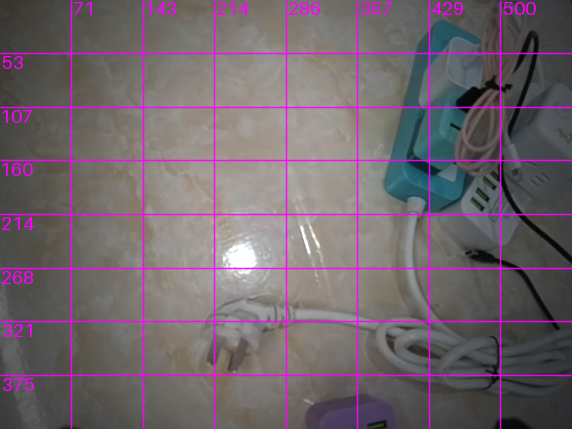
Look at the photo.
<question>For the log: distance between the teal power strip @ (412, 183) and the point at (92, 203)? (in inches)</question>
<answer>approx 8.5 inches</answer>
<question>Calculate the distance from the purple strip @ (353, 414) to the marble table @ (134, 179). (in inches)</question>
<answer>8.1 inches or so.</answer>
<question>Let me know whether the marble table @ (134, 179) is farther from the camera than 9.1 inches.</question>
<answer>yes</answer>
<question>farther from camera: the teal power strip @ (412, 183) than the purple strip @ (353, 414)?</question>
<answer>yes</answer>
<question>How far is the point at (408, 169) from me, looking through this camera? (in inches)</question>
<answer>About 12.1 inches from the camera.</answer>
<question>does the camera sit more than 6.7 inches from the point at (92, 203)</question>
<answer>yes</answer>
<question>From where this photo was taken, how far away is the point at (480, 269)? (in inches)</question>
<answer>13.2 inches.</answer>
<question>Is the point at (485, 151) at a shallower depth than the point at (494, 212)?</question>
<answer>yes</answer>
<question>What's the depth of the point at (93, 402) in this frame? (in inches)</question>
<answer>Close to 10.1 inches.</answer>
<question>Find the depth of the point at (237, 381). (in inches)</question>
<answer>Looks like 10.9 inches.</answer>
